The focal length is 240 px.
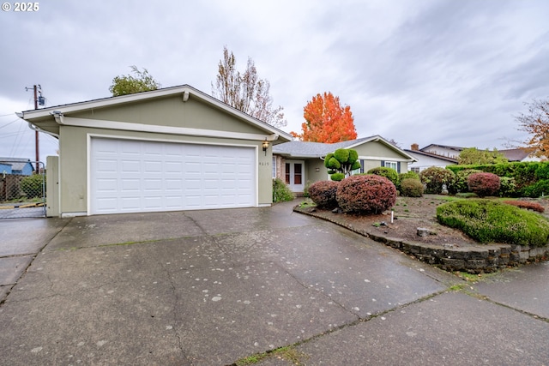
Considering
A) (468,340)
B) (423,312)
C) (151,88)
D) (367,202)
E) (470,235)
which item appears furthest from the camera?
(151,88)

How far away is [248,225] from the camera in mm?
6234

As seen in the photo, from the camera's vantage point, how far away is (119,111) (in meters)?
7.47

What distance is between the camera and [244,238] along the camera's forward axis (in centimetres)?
502

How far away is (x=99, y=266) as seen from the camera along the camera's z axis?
3.47m

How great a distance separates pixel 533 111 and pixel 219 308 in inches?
804

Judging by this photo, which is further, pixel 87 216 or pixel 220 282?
pixel 87 216

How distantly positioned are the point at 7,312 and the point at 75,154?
5.96 metres

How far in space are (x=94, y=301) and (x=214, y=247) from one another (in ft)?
6.60

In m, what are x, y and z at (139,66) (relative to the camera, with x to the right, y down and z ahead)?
(-10.33, -8.92, 18.56)

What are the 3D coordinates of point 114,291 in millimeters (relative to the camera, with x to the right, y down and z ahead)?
(-1841, 1254, 2795)

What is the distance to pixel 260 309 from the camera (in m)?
2.56

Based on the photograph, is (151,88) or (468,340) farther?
(151,88)

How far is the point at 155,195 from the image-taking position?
7.87 metres

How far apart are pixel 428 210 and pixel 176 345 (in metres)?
8.43

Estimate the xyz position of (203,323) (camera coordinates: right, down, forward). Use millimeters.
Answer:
(-667, 1326, 2289)

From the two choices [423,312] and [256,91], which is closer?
[423,312]

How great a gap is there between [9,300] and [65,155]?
5701mm

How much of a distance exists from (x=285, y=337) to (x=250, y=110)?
19922 millimetres

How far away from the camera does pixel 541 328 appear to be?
2432mm

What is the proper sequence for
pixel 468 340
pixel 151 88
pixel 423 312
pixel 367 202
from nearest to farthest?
pixel 468 340, pixel 423 312, pixel 367 202, pixel 151 88

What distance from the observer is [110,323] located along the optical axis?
223cm

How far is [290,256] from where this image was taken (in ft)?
13.6
